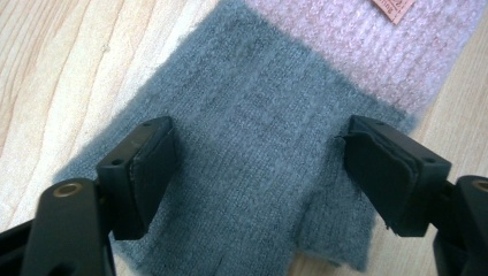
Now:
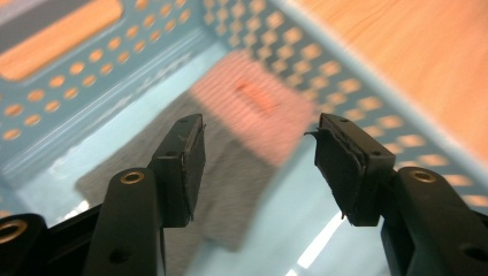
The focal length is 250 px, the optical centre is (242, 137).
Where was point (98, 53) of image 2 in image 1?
out of view
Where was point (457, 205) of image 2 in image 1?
on the gripper
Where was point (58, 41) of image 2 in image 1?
out of view
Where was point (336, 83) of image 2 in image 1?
out of view
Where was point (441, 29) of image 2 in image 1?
out of view
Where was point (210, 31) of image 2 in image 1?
out of view
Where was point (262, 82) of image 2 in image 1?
out of view
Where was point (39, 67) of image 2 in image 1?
out of view
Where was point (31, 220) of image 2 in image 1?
on the gripper
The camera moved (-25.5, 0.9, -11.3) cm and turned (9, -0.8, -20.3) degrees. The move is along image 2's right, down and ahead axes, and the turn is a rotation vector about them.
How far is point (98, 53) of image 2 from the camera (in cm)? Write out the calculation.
Match in image 1: out of view, so can't triangulate
Depth ≈ 17.3 cm
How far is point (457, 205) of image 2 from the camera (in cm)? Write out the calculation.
Match in image 1: it moves with the camera, so can't triangulate
Depth ≈ 5.9 cm
